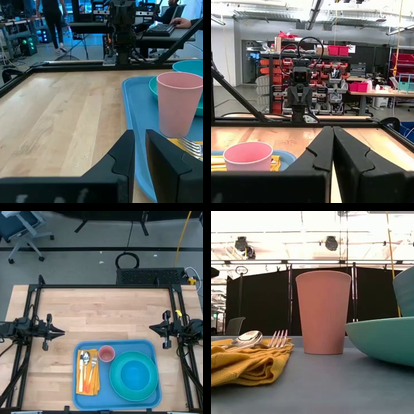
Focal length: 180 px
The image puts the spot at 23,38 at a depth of 4704 mm.
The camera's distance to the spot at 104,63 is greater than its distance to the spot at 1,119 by 325 mm.
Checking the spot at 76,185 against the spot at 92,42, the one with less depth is the spot at 76,185.
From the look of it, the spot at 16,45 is 4819 mm from the camera.
